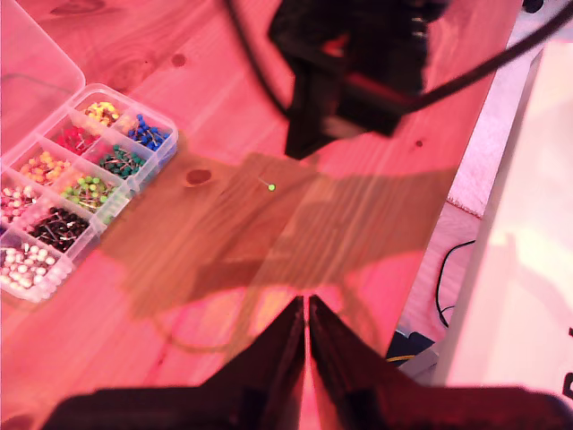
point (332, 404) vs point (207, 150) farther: point (207, 150)
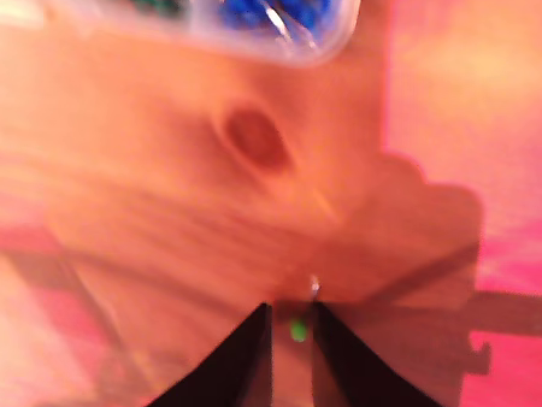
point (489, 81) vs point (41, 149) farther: point (41, 149)
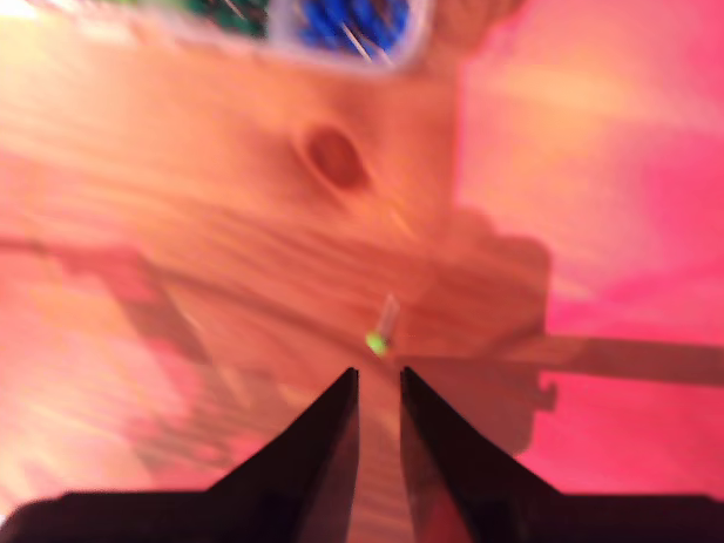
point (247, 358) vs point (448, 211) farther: point (247, 358)
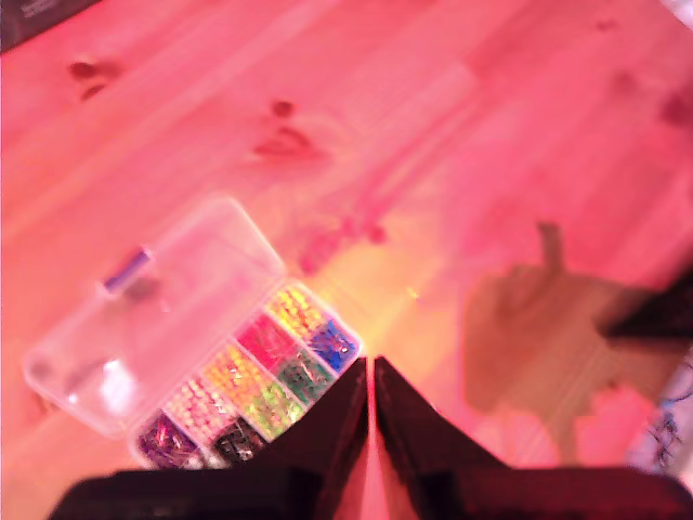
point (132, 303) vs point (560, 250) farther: point (560, 250)
